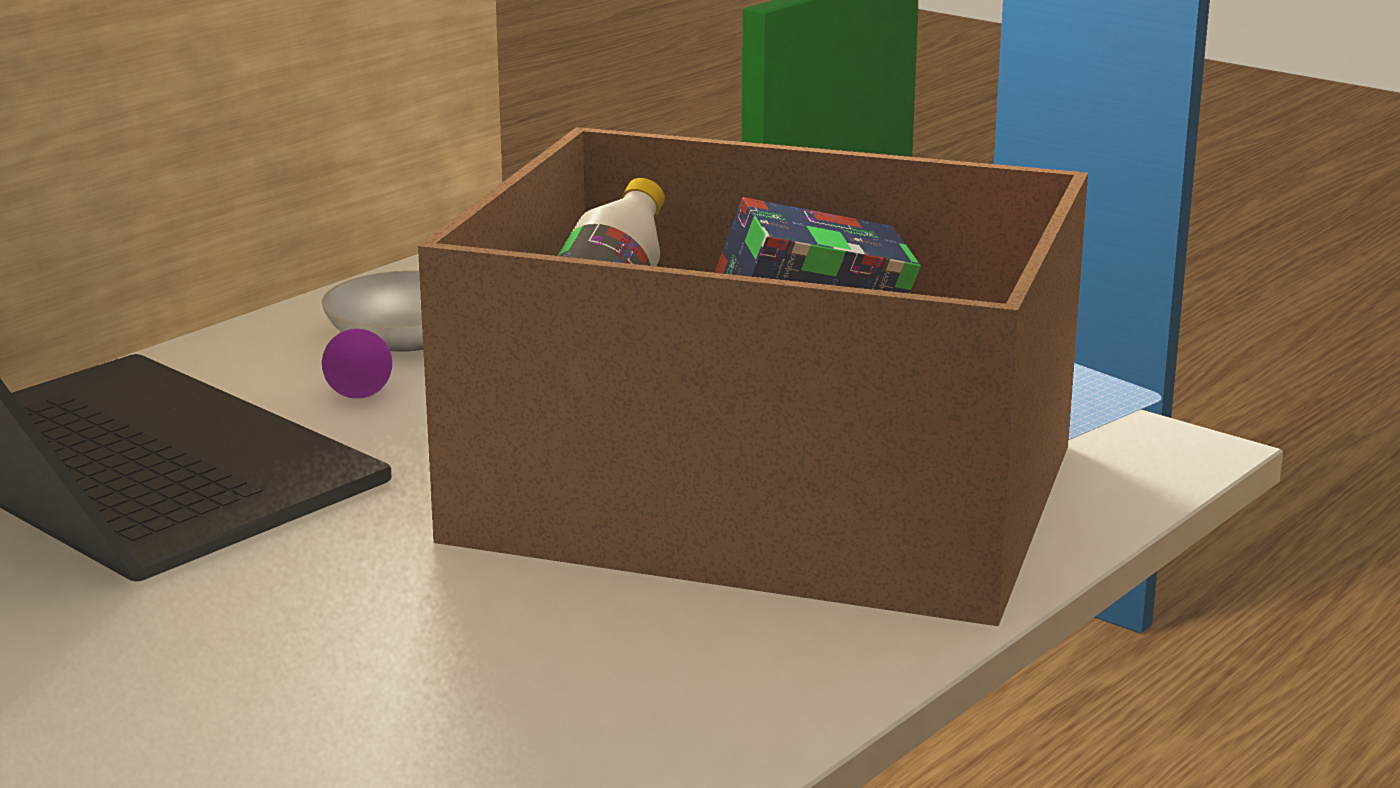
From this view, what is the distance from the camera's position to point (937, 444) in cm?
138.3

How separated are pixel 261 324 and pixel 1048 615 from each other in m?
0.814

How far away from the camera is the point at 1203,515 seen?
5.219ft

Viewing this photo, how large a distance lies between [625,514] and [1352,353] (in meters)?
3.096

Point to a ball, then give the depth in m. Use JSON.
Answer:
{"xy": [357, 363], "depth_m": 1.735}

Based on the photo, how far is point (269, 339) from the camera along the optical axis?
1.890 metres

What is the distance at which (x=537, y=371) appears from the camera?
1.452 metres

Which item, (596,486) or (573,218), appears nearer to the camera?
(596,486)

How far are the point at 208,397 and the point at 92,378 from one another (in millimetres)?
110

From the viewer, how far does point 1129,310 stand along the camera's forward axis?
306.9 cm

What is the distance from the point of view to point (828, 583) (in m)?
1.445

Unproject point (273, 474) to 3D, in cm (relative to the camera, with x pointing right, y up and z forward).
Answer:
(-31.5, -5.9, 160.6)

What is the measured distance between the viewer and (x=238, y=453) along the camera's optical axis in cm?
164.1

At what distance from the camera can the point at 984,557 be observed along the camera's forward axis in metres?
1.403

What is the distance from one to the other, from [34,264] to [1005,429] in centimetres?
84.0

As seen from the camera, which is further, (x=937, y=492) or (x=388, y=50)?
(x=388, y=50)

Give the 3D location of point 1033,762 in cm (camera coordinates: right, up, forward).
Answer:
(44.5, -49.2, 290.7)

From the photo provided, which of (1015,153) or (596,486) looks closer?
(596,486)
